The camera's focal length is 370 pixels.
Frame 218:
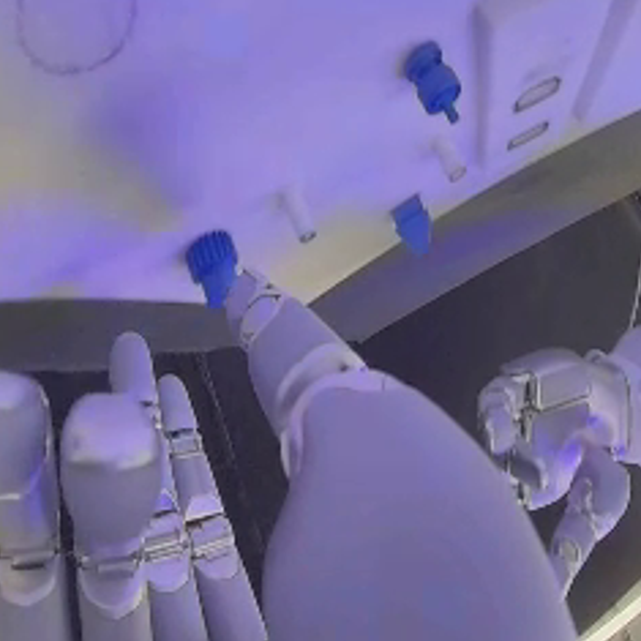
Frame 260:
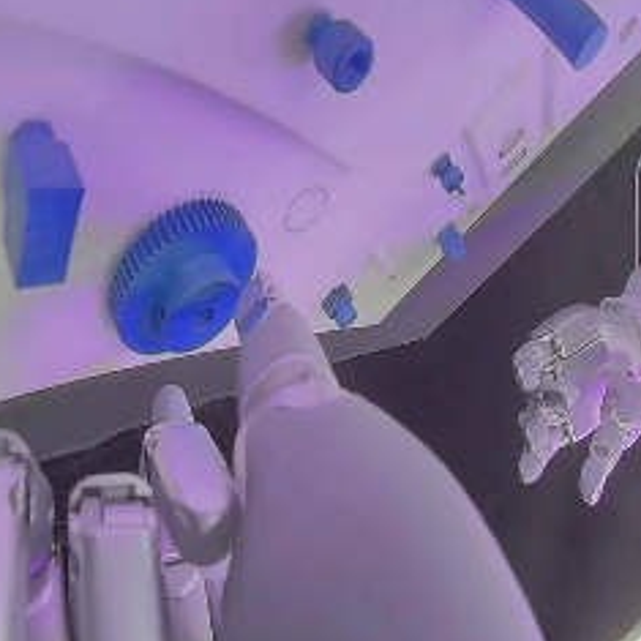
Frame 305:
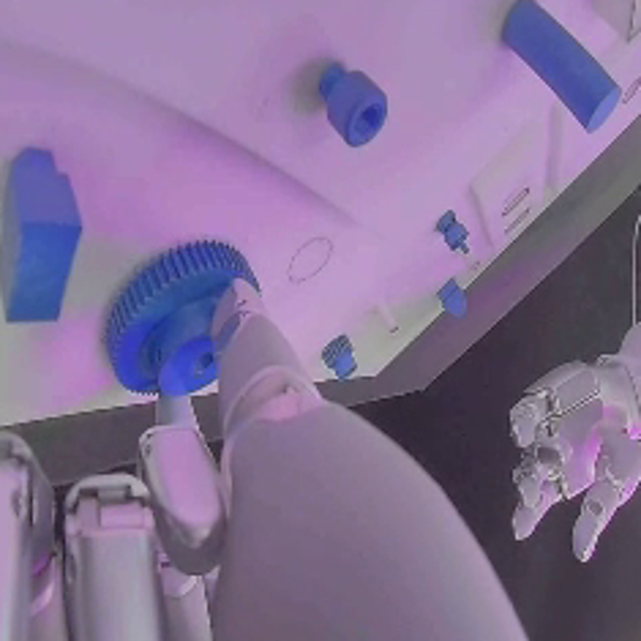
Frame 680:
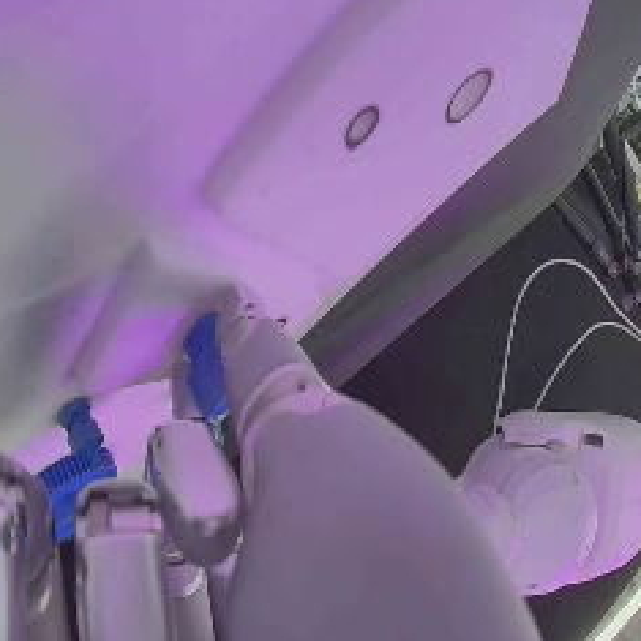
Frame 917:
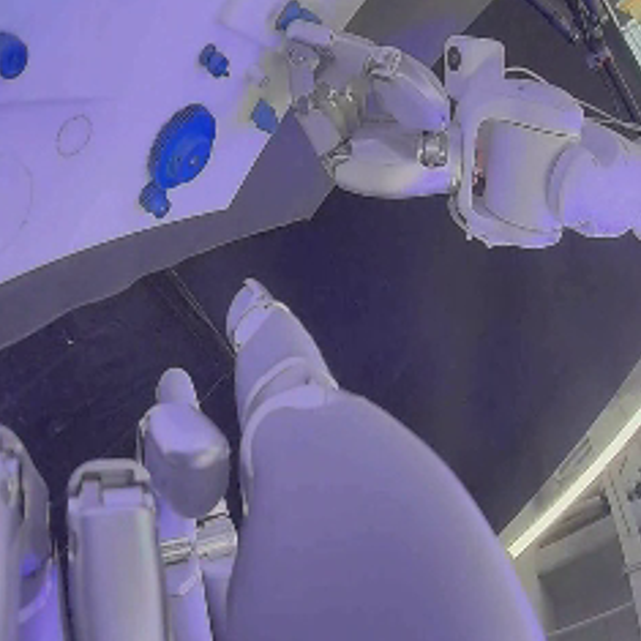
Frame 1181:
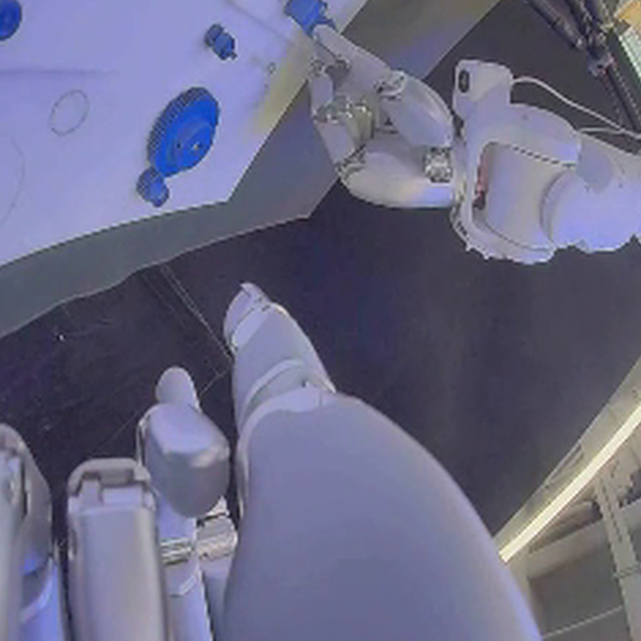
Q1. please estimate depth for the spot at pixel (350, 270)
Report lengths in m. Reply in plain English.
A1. In this image, the depth of the spot at pixel (350, 270) is roughly 1.080 m.

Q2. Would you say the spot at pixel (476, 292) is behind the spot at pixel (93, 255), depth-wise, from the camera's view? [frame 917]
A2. yes

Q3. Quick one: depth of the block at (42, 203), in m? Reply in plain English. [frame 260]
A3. As far as I can tell, the block at (42, 203) is 0.061 m from the camera.

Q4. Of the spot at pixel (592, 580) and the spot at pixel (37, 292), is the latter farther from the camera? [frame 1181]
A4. no

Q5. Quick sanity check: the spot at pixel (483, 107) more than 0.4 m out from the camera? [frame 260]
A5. no

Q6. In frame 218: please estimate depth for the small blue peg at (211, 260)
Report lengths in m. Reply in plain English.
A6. The photo places the small blue peg at (211, 260) at a depth of 0.158 m.

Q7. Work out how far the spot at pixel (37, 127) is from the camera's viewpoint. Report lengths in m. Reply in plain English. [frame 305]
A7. The distance from the camera to the spot at pixel (37, 127) is 0.065 m.

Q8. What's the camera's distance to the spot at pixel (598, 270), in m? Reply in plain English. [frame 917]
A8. Along the camera's viewing axis, the spot at pixel (598, 270) is 1.067 m out.

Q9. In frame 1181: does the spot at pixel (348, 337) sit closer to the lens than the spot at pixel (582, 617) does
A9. yes

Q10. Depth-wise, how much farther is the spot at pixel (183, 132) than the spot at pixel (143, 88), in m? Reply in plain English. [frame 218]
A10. Depth-wise, the spot at pixel (183, 132) exceeds the spot at pixel (143, 88) by 0.021 m.

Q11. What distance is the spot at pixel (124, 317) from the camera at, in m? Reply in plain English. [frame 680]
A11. Seen from the camera, the spot at pixel (124, 317) lies at a depth of 0.103 m.

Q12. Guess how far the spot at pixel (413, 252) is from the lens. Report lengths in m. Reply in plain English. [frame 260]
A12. The z-distance from the camera to the spot at pixel (413, 252) is 0.326 m.

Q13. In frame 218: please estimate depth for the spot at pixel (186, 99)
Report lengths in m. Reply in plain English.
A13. The spot at pixel (186, 99) appears at a camera distance of 0.094 m.

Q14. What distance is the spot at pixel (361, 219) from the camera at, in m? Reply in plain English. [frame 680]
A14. The distance between the lens and the spot at pixel (361, 219) is 0.163 m.

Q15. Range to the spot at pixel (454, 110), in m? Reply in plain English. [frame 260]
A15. Looking through the camera, the spot at pixel (454, 110) is about 0.190 m away.

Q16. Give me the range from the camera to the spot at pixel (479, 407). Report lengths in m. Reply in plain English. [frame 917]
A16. The estimated depth of the spot at pixel (479, 407) from the camera is 1.115 m.

